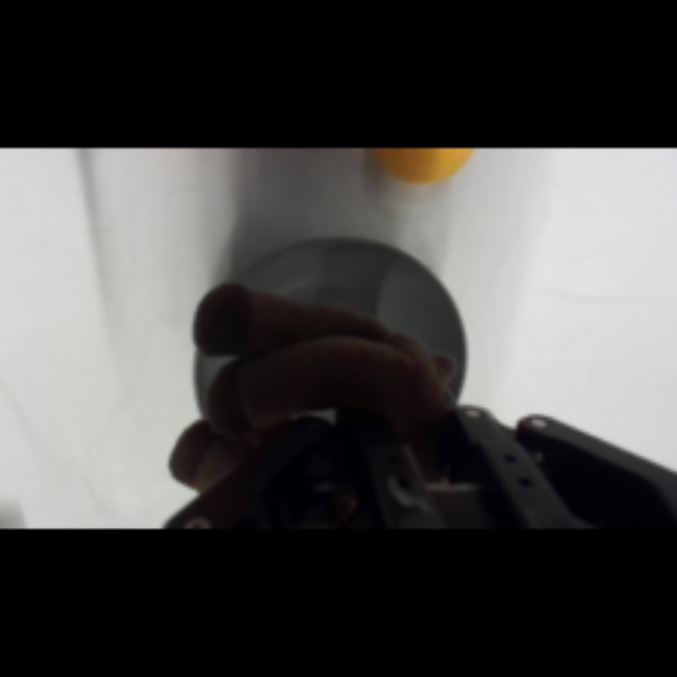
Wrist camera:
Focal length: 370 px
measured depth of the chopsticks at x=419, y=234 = Not in view.
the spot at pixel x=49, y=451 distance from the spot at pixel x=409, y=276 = 298 mm.
